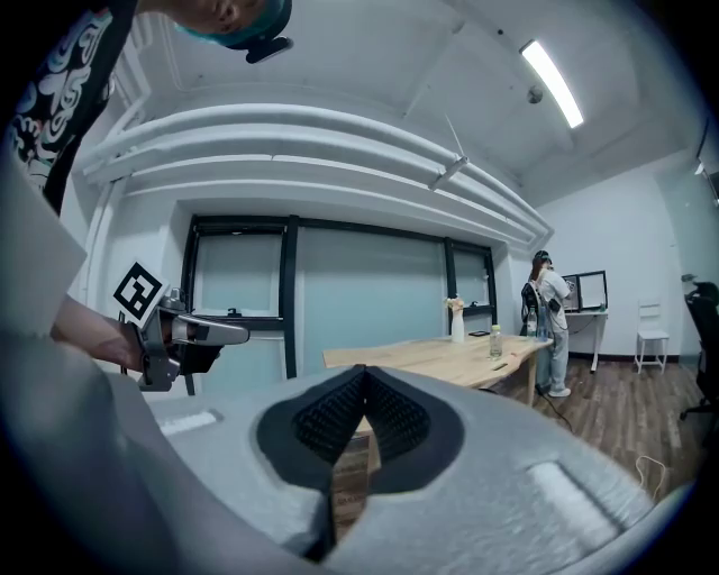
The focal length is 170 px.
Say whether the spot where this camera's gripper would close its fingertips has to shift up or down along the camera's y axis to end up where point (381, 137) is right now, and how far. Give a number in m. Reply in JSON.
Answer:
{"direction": "up", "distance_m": 0.939}

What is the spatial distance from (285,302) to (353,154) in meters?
1.192

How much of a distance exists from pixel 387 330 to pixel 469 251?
161.2cm

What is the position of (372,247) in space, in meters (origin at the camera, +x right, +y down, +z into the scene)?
(0.105, -0.361, 1.684)

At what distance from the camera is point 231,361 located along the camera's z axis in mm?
1129

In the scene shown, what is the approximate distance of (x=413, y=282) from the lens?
179.7 centimetres

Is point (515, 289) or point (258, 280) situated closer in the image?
point (258, 280)

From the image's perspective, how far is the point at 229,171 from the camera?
0.953 metres

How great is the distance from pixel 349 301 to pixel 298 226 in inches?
32.70

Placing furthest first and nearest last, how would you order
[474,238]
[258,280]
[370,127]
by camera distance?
[474,238] → [258,280] → [370,127]

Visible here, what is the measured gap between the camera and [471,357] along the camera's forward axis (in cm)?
78.2

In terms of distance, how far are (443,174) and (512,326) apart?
218.0 centimetres

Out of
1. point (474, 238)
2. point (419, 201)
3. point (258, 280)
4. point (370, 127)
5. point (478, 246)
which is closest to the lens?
point (370, 127)

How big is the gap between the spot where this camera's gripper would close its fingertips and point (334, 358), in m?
0.910

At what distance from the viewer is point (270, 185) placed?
3.573ft

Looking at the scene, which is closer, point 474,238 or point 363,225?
point 363,225

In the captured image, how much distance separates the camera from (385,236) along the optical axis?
5.750ft

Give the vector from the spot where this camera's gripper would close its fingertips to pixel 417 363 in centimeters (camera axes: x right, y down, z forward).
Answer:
(28.9, 35.5, 68.9)

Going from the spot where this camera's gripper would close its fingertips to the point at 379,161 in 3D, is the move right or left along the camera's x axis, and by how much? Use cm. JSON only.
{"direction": "right", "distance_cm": 12.9}

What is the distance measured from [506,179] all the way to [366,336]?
3.588 metres

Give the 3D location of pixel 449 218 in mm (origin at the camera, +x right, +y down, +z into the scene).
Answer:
(946, -699, 1644)

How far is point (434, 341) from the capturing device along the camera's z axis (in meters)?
1.211

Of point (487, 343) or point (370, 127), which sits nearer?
point (370, 127)

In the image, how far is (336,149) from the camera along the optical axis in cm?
93.8

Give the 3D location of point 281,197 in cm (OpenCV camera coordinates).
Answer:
(-59.4, -63.8, 110.7)

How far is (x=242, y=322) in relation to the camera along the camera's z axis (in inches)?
46.28

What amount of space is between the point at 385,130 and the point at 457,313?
131.6 cm
